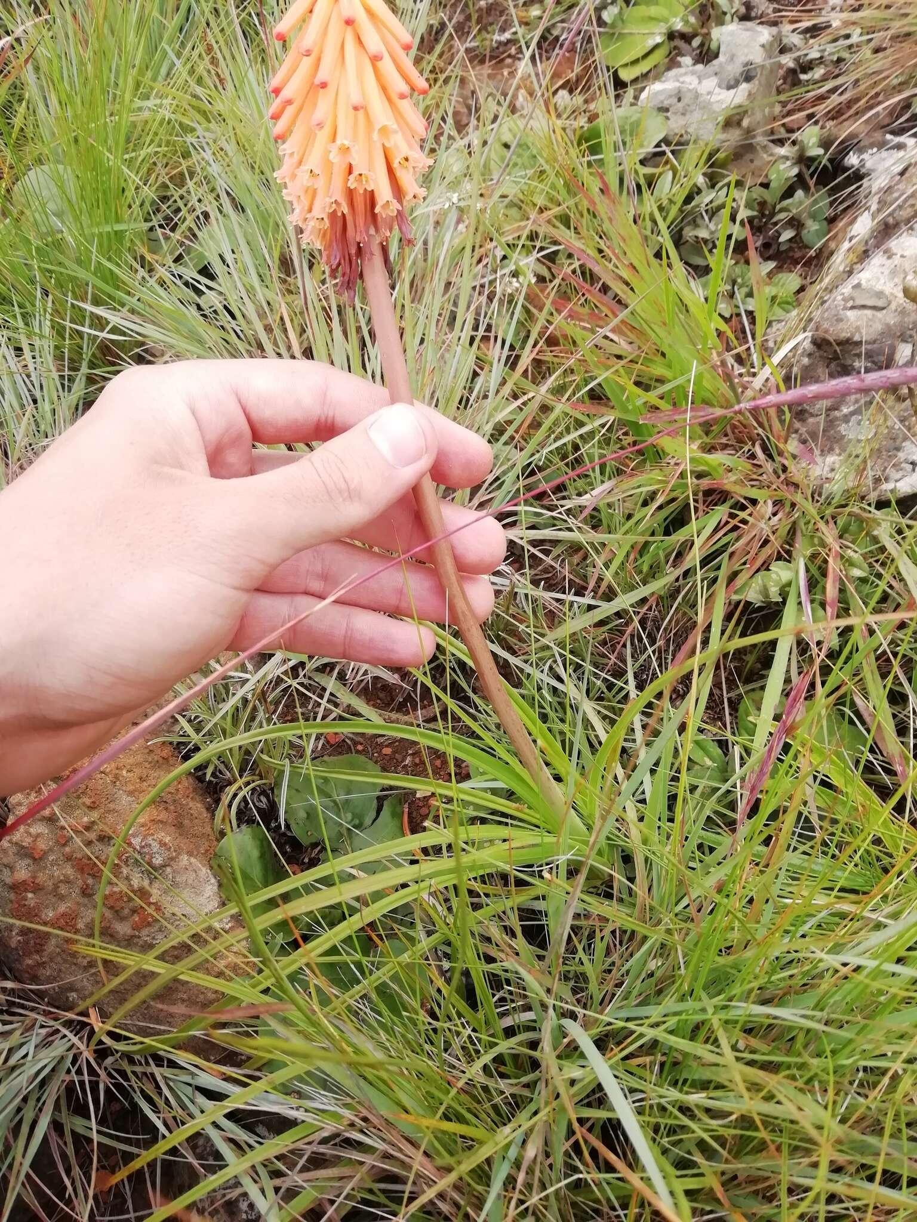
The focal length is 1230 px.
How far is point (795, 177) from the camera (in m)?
0.76
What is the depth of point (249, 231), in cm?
77.6
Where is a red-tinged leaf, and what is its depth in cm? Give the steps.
Position in the image: (775, 743)
Opposite edges: (739, 826), (811, 666)
Apparent span = √((811 - 739)² + (826 - 666)²) = 175 px
Actual span ≈ 7.0 cm
Depth = focal length · actual span / apparent span = 1230 · 7.0 / 175 = 49.2 cm
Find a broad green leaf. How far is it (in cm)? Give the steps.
Position in the image: (330, 799)
Opposite edges: (286, 819), (379, 777)
Apparent span = √((379 - 286)² + (819 - 777)²) = 102 px
Actual span ≈ 5.0 cm
Depth = focal length · actual span / apparent span = 1230 · 5.0 / 102 = 60.3 cm
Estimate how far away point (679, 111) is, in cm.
78.8
